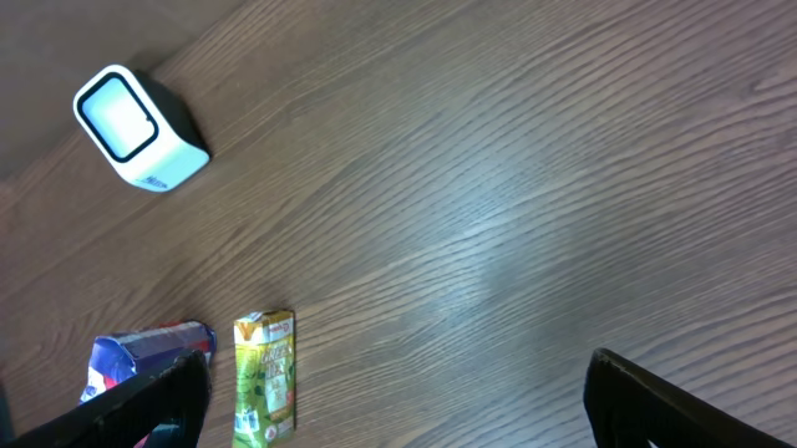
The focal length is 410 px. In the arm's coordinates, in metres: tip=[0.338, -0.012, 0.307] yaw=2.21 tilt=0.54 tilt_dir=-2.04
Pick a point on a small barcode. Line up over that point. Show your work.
Small barcode: pixel (247, 424)
Going straight down, the gripper lands at: (478, 273)
Error right in the image: about -0.218 m
Error up in the image: about -0.148 m
Image right, in the arm's axes = (cos(yaw), sin(yaw)) = (cos(2.21), sin(2.21)) = (-0.597, 0.803)
Image up, in the arm's axes = (-sin(yaw), cos(yaw)) = (-0.803, -0.597)
Move = error right * image right + error up * image up = -0.218 * (-0.597, 0.803) + (-0.148) * (-0.803, -0.597) = (0.249, -0.087) m
New position = tip + move = (0.338, -0.012) + (0.249, -0.087) = (0.587, -0.099) m
Distance to move = sqrt(0.249^2 + (-0.087)^2) = 0.264 m
Lined up already (within 0.02 m)? 0.264 >= 0.02, so no
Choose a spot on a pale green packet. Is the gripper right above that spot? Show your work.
Pale green packet: pixel (264, 329)
Going straight down, the gripper lands at: (478, 273)
Error right in the image: about -0.208 m
Error up in the image: about -0.057 m
Image right, in the arm's axes = (cos(yaw), sin(yaw)) = (cos(2.21), sin(2.21)) = (-0.597, 0.803)
Image up, in the arm's axes = (-sin(yaw), cos(yaw)) = (-0.803, -0.597)
Move = error right * image right + error up * image up = -0.208 * (-0.597, 0.803) + (-0.057) * (-0.803, -0.597) = (0.170, -0.133) m
New position = tip + move = (0.338, -0.012) + (0.170, -0.133) = (0.508, -0.145) m
Distance to move = sqrt(0.170^2 + (-0.133)^2) = 0.216 m
Lined up (within 0.02 m)? 0.216 >= 0.02, so no
